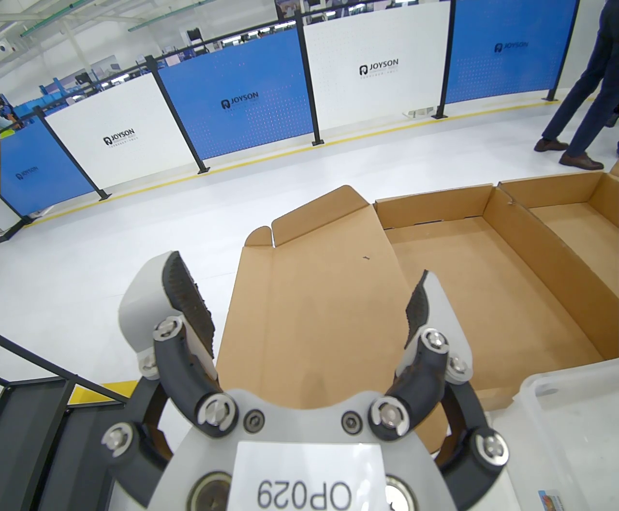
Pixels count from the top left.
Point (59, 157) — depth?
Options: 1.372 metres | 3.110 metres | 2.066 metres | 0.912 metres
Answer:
2.066 metres
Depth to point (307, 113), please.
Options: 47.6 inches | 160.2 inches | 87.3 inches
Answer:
87.3 inches
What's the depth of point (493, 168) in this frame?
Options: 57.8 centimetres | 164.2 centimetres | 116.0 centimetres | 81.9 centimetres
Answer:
164.2 centimetres
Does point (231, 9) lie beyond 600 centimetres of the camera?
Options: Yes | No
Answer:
No
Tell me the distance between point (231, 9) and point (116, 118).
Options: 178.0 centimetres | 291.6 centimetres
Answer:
291.6 centimetres
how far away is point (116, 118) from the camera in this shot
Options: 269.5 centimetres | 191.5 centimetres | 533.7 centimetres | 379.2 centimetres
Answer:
191.5 centimetres
